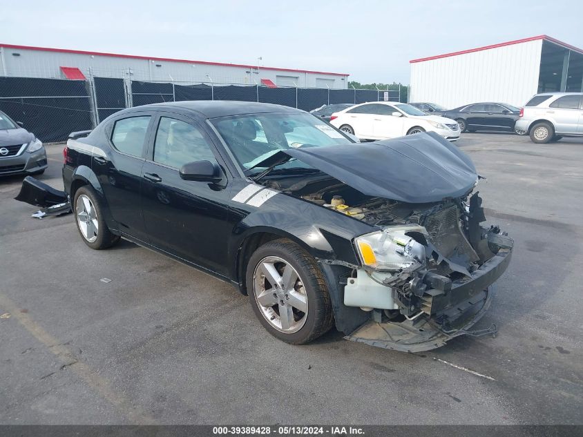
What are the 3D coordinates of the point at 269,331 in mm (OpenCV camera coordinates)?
(-165, 861, 3567)

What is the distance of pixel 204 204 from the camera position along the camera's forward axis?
384cm

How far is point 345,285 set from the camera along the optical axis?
3.08 meters

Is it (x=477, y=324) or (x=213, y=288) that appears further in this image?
(x=213, y=288)

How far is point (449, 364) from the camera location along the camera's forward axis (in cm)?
319

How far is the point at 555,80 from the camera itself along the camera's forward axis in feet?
157

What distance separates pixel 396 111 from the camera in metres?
15.9

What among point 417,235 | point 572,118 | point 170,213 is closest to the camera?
point 417,235

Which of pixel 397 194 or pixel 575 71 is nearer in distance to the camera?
pixel 397 194

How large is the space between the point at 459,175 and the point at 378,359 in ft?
5.48

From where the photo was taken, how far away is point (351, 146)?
12.6ft

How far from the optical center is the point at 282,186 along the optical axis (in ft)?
12.0

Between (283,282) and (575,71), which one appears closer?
(283,282)

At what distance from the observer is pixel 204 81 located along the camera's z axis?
106 ft

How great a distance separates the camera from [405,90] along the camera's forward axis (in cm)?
4215

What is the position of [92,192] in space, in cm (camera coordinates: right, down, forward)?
(-222, -29, 522)

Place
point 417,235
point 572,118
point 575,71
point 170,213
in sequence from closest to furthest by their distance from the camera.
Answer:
1. point 417,235
2. point 170,213
3. point 572,118
4. point 575,71

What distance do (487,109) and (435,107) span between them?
117 inches

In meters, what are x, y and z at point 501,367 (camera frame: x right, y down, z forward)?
(1.40, 1.00, 3.13)

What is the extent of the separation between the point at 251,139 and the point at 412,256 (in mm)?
1854

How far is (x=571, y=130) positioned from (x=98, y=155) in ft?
55.1

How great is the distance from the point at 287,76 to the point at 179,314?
3737 centimetres

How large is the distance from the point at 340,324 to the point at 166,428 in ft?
4.06
